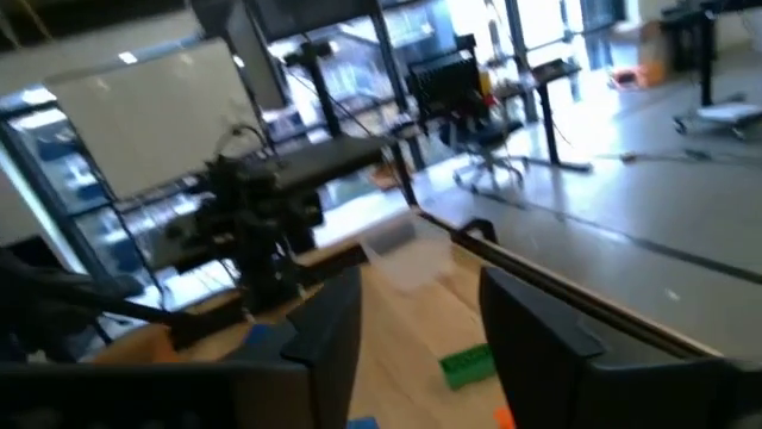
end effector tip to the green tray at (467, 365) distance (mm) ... 381
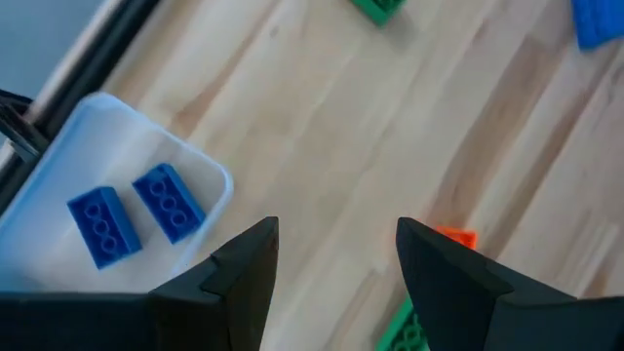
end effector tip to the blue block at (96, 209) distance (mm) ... 261
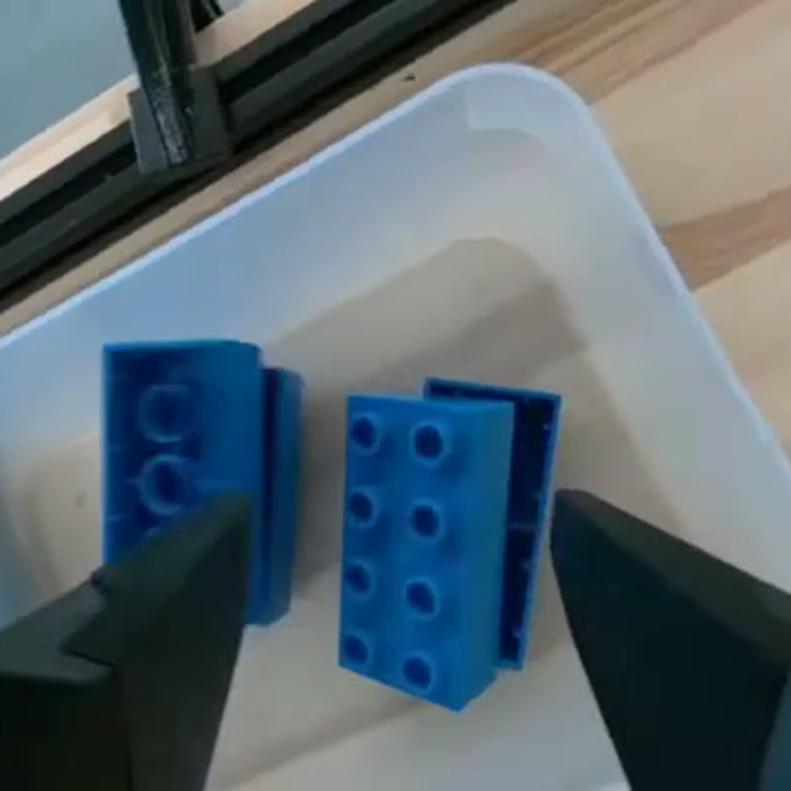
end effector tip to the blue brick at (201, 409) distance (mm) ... 68
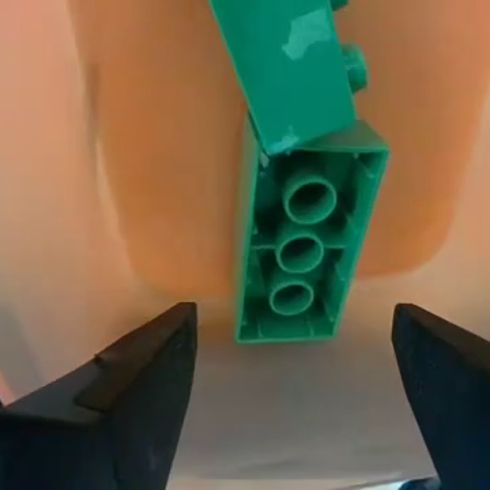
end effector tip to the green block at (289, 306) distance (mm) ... 6
